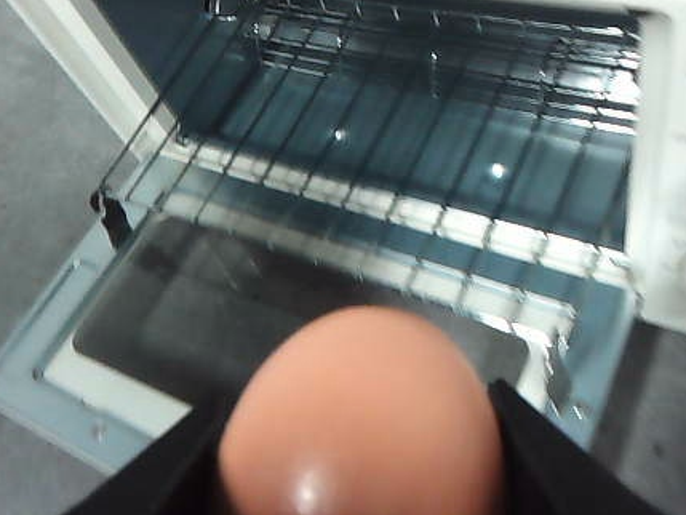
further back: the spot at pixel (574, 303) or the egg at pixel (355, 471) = The spot at pixel (574, 303)
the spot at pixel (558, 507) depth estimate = 8.2 cm
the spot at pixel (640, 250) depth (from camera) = 27.7 cm
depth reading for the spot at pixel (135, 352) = 41.6 cm
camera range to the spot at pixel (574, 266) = 31.2 cm
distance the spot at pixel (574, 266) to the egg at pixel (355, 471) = 24.2 cm
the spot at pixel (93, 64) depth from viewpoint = 37.5 cm
